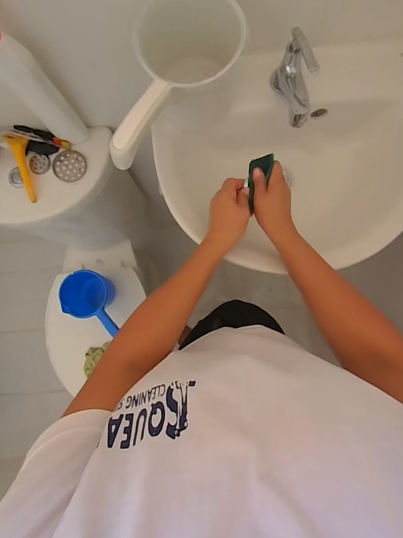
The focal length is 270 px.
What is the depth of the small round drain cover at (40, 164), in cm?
59.6
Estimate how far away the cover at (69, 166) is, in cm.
59.9
